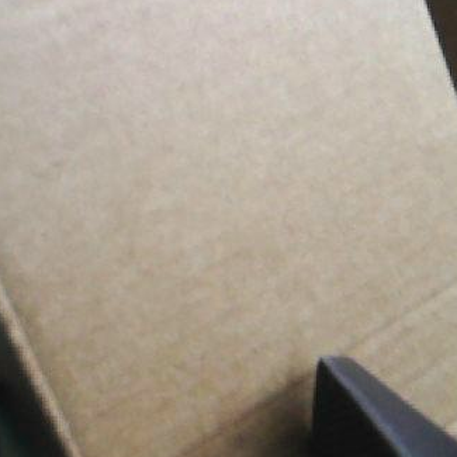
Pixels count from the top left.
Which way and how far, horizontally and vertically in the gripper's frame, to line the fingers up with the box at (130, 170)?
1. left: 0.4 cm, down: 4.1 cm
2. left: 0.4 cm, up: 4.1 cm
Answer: 2
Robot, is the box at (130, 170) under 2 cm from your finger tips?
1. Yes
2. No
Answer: 2
